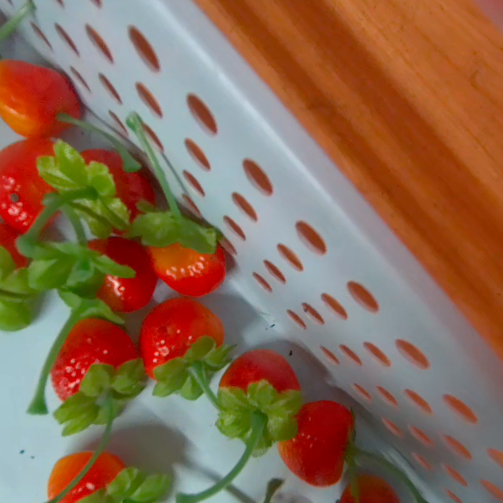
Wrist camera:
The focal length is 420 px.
depth to the strawberry at pixel column 28, row 91 (inches):
5
